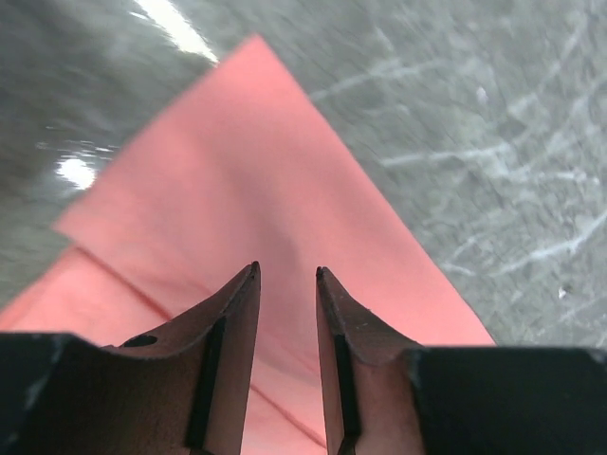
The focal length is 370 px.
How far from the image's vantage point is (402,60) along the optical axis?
0.586 feet

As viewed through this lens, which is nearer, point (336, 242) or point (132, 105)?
point (132, 105)

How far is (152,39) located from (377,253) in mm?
152

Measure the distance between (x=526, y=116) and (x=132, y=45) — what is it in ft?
0.68

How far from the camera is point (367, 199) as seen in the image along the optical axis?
200 mm

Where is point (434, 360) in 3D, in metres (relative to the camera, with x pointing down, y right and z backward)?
(0.012, 0.012, -0.033)

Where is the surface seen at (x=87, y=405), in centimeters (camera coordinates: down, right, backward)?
(1.8, -2.2, -3.7)

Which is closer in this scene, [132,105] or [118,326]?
[132,105]

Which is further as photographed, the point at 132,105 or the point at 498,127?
the point at 498,127

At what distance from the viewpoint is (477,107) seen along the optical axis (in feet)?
0.66

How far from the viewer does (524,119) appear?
0.698ft

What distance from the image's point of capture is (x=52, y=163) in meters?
0.15

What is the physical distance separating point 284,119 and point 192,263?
8.2cm

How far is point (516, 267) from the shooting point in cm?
25.5

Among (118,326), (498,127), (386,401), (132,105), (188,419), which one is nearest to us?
(386,401)

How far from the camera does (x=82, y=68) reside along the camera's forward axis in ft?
0.47

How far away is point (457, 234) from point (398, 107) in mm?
90

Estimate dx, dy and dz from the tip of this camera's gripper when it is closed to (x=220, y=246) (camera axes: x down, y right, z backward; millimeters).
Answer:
(-9, -35, -35)

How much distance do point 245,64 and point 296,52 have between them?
24mm

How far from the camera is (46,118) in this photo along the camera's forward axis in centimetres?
14.4

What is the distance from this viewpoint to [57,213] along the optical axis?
0.514ft

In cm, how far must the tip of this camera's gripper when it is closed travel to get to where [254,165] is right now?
5.7

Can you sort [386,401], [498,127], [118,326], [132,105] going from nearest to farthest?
[386,401] < [132,105] < [118,326] < [498,127]

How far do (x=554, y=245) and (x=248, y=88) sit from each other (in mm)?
234

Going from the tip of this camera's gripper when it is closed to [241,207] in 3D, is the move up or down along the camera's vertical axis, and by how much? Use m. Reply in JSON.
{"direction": "up", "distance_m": 0.029}

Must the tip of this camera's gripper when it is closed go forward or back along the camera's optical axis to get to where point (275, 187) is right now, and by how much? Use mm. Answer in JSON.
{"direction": "forward", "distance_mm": 33}

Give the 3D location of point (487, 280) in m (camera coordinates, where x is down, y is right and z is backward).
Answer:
(0.034, 0.125, -0.250)
